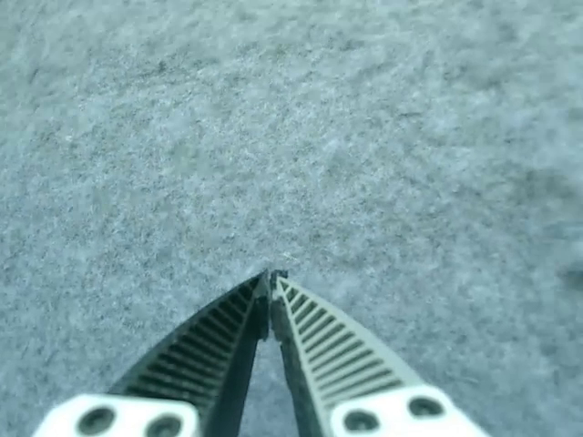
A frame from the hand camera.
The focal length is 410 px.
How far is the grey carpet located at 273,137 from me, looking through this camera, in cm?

~17.5 centimetres.

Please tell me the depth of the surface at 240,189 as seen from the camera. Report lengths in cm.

~17.5 centimetres.

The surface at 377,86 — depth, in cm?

~16.4 centimetres.

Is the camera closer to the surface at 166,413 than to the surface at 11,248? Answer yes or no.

Yes.

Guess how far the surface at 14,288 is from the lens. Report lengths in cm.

~20.6 centimetres.

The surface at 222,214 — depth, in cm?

~17.5 centimetres.

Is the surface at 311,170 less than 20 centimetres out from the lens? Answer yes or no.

Yes.

